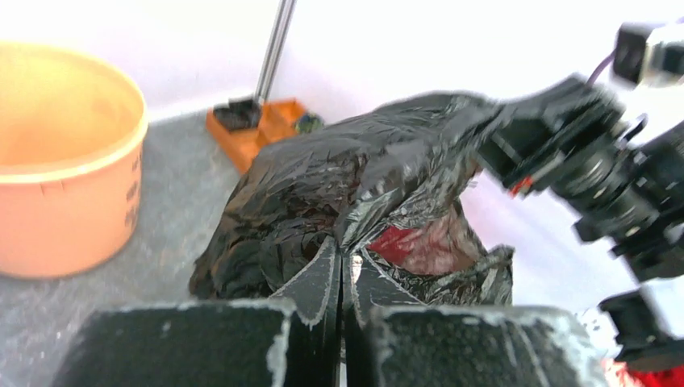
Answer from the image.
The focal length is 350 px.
Tell me the distance from the camera to pixel column 539, row 173. Use a full sentence. From the viewpoint of this photo, pixel column 539, row 173 is 0.275 metres away.
Taking depth into account, what's the distance between pixel column 205, row 246 and pixel column 661, row 114? Use a full sentence. A string stretched from pixel column 205, row 246 to pixel column 661, row 114 would measure 0.780 metres.
How far away from the viewer does pixel column 502, row 62 sit? Use a full sentence. From the viewpoint of this photo, pixel column 502, row 62 is 0.645 metres away.
Is pixel column 37, row 234 less than 1 metre away from where the picture was taken? yep
how about pixel column 65, row 89, is it farther than 0.9 metres from the camera nope
